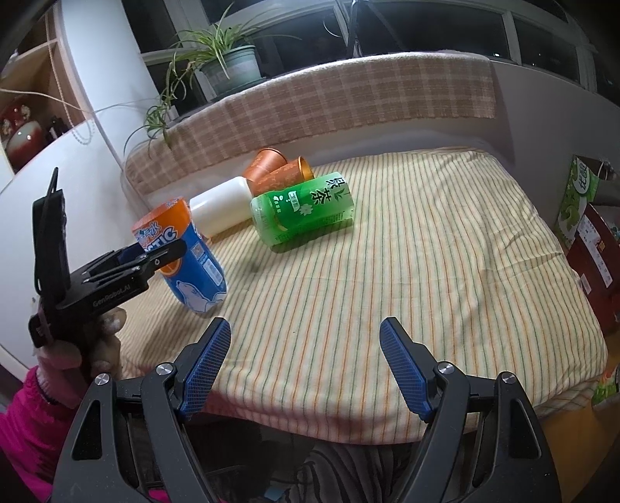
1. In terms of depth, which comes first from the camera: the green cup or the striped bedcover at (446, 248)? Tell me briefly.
the striped bedcover
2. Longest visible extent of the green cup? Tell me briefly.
close to 11.5 centimeters
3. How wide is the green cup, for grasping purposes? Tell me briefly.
Maybe 5.7 centimeters.
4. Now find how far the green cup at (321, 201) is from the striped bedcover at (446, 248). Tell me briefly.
Roughly 14.8 centimeters.
